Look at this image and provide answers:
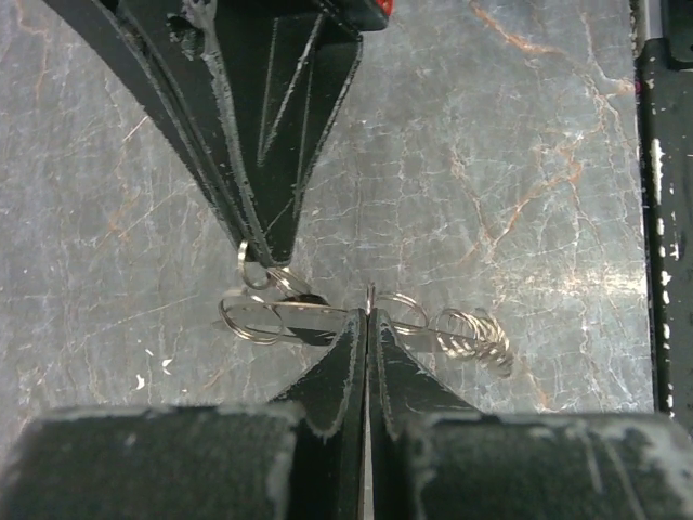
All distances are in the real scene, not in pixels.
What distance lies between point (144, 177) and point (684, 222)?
405 millimetres

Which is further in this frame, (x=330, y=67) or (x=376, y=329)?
(x=330, y=67)

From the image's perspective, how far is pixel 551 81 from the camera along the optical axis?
0.329 m

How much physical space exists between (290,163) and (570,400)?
0.756 ft

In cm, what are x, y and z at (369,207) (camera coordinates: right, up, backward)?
(1.8, 3.8, -34.3)

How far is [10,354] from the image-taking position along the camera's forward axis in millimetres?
396

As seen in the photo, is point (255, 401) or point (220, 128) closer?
point (220, 128)

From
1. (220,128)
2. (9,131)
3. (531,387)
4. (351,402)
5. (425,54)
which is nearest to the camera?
(351,402)

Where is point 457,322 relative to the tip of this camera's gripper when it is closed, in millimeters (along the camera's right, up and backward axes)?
(66, -22, -153)

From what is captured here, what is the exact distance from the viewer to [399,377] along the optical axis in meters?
0.093

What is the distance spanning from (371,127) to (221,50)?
260mm

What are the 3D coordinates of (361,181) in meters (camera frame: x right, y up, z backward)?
(0.012, 0.058, -0.350)

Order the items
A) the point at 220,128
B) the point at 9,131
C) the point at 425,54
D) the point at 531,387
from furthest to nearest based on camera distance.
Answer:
the point at 9,131 > the point at 425,54 > the point at 531,387 > the point at 220,128

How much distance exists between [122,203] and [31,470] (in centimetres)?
41.0

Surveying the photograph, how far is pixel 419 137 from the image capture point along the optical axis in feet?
1.135

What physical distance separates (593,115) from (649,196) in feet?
0.221

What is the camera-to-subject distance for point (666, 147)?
0.971ft

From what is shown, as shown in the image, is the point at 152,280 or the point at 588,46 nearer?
the point at 588,46

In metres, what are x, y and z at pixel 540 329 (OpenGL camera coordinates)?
(0.124, -0.045, -0.291)

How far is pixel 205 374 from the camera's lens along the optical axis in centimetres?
34.6

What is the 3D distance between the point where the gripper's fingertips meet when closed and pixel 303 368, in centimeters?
19.1

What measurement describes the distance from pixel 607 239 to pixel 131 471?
0.321 m

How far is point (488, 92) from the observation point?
13.37 inches

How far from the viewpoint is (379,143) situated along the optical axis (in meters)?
0.353

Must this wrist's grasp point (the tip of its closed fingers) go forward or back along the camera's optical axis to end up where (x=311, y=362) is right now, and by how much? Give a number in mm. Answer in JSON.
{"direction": "forward", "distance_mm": 178}

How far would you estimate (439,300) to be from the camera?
1.027 feet

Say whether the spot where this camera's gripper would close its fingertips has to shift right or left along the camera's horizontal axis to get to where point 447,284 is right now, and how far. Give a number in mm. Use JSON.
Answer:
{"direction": "right", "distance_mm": 62}
